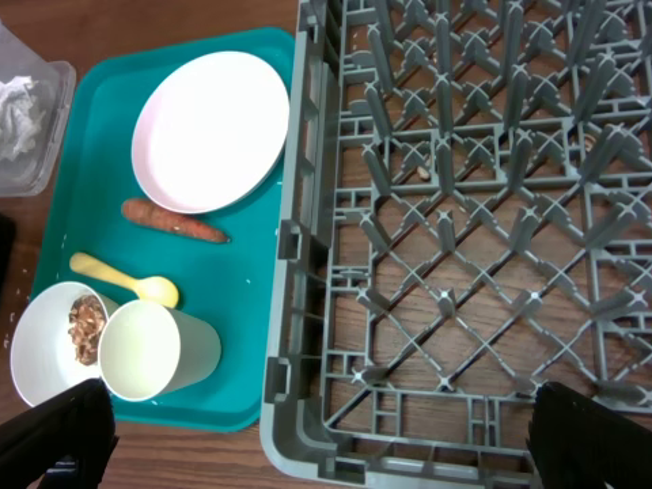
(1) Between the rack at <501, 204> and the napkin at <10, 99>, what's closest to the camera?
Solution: The rack.
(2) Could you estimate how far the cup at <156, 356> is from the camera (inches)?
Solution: 13.5 inches.
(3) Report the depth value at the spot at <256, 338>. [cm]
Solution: 40.2 centimeters.
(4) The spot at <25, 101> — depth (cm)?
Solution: 54.1 centimeters.
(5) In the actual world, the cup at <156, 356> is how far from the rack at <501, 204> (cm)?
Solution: 30.3 centimeters.
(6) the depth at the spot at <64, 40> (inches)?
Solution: 23.8 inches.
